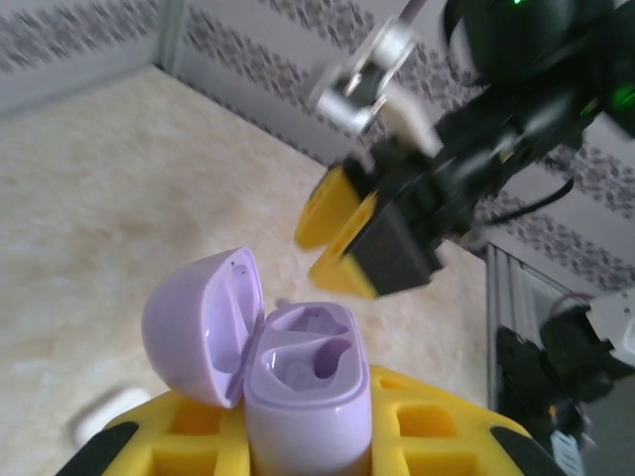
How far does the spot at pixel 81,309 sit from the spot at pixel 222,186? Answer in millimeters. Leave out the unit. 259
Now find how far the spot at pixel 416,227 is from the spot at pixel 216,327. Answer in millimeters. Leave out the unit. 166
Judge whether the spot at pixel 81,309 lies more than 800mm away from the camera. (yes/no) No
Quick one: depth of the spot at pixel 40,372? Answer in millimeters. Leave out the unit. 321
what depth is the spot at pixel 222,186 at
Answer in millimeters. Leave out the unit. 563
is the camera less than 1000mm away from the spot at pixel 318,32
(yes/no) Yes
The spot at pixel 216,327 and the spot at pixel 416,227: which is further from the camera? spot at pixel 416,227
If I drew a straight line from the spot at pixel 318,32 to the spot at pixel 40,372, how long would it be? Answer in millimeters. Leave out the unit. 608
